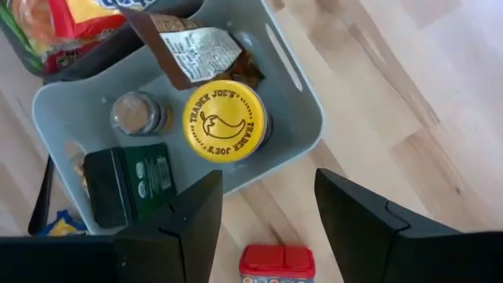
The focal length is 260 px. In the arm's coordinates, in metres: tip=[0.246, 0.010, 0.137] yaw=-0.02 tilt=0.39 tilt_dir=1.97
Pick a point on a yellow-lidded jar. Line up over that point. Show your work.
Yellow-lidded jar: at (224, 118)
Going straight down, the gripper lands at: (280, 165)
Gap right in the picture ~ -0.032 m
Gap up in the picture ~ 0.029 m
Picture right, in the arm's axes = (cos(yaw), sin(yaw)) = (cos(-0.02), sin(-0.02)) = (1.000, -0.020)
Picture up, in the arm's axes = (-sin(yaw), cos(yaw)) = (0.020, 1.000)
Move = gap right * picture right + gap up * picture up = -0.032 * (1.000, -0.020) + 0.029 * (0.020, 1.000) = (-0.031, 0.030) m
Goal = tip + move = (0.246, 0.010) + (-0.031, 0.030) = (0.215, 0.040) m
Distance to move = sqrt((-0.031)**2 + 0.030**2) = 0.043 m
Lined up before the move (within 0.02 m)? 0.043 >= 0.02, so no
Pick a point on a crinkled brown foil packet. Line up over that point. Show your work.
Crinkled brown foil packet: at (151, 24)
Going straight down, the gripper lands at: (280, 165)
Gap right in the picture ~ -0.083 m
Gap up in the picture ~ 0.091 m
Picture right, in the arm's axes = (cos(yaw), sin(yaw)) = (cos(-0.02), sin(-0.02)) = (1.000, -0.020)
Picture up, in the arm's axes = (-sin(yaw), cos(yaw)) = (0.020, 1.000)
Move = gap right * picture right + gap up * picture up = -0.083 * (1.000, -0.020) + 0.091 * (0.020, 1.000) = (-0.081, 0.093) m
Goal = tip + move = (0.246, 0.010) + (-0.081, 0.093) = (0.165, 0.103) m
Distance to move = sqrt((-0.081)**2 + 0.093**2) = 0.123 m
Lined up before the move (within 0.02 m)? 0.123 >= 0.02, so no
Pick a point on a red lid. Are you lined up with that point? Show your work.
Red lid: at (268, 260)
Going straight down, the gripper lands at: (280, 165)
Gap right in the picture ~ -0.011 m
Gap up in the picture ~ -0.088 m
Picture right, in the arm's axes = (cos(yaw), sin(yaw)) = (cos(-0.02), sin(-0.02)) = (1.000, -0.020)
Picture up, in the arm's axes = (-sin(yaw), cos(yaw)) = (0.020, 1.000)
Move = gap right * picture right + gap up * picture up = -0.011 * (1.000, -0.020) + (-0.088) * (0.020, 1.000) = (-0.013, -0.088) m
Goal = tip + move = (0.246, 0.010) + (-0.013, -0.088) = (0.233, -0.078) m
Distance to move = sqrt((-0.013)**2 + (-0.088)**2) = 0.089 m
Lined up (within 0.02 m)? 0.089 >= 0.02, so no
